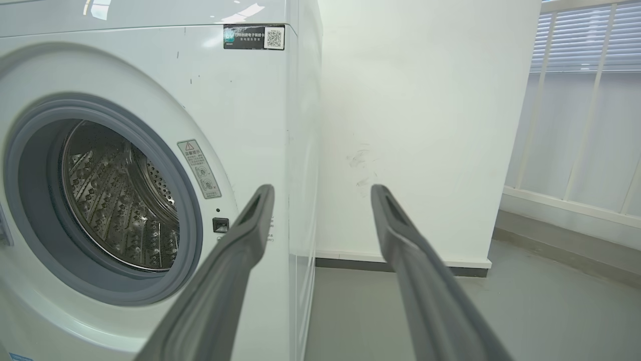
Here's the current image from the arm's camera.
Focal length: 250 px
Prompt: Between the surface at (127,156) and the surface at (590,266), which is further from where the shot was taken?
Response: The surface at (590,266) is farther.

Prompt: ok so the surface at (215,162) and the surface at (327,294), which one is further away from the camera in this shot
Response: The surface at (327,294) is deeper.

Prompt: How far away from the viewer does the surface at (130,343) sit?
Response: I'd estimate 16.4 inches.

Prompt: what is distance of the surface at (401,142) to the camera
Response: The camera is 35.2 inches from the surface at (401,142).

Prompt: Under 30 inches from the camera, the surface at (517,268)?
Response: No

